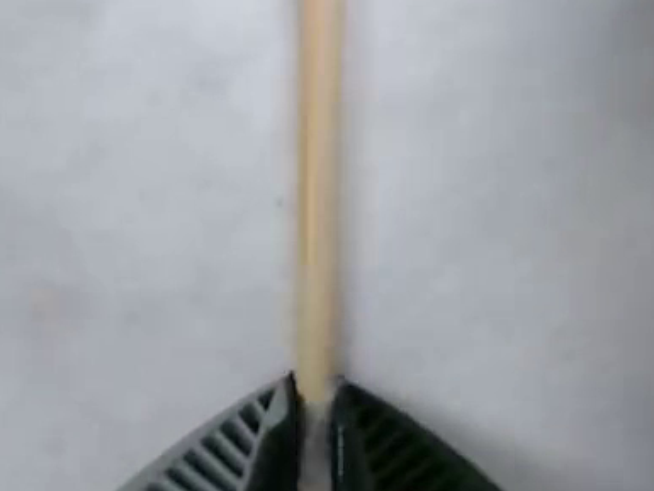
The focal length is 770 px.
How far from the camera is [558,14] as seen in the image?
0.099 meters

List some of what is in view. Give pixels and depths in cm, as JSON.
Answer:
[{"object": "single loose chopstick", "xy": [320, 114], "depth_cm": 10.6}]

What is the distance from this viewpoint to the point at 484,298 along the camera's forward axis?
0.114 meters

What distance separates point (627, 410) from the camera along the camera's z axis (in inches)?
4.73

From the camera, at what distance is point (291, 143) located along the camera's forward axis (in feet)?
0.353

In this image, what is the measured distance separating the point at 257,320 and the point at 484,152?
0.043 metres

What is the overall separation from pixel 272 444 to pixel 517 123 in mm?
56

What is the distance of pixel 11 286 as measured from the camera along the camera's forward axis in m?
0.118

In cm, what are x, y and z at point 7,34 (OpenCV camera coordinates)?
(-4.2, -2.8, 10.4)

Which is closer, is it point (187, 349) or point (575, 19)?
point (575, 19)

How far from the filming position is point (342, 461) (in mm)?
112

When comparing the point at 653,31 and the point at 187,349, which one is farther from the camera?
the point at 187,349

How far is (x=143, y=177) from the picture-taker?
0.110m

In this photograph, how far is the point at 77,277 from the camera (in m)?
0.117

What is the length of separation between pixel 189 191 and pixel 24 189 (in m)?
0.024

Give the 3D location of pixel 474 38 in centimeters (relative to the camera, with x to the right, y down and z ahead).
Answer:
(1.9, -2.7, 10.0)
